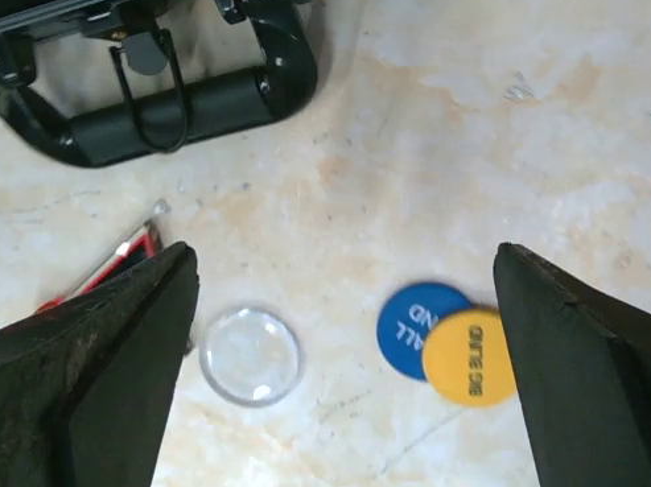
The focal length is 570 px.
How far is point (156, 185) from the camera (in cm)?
27.1
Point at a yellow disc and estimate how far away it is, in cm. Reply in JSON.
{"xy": [468, 363], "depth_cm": 26.0}
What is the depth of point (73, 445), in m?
0.08
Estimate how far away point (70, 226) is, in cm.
28.1
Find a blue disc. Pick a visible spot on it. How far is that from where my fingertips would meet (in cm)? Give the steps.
Where the fingertips would meet: pixel (349, 254), depth: about 14.9 cm
Blue disc: pixel (428, 300), depth: about 26.1 cm
Ahead = object depth - fingertip depth = 26.1 - 14.9 = 11.2 cm
Right of the fingertips: about 3.3 cm
Down from the fingertips: about 3.7 cm
Straight-line distance = sqrt(ahead^2 + right^2 + down^2) = sqrt(11.2^2 + 3.3^2 + 3.7^2) = 12.2 cm
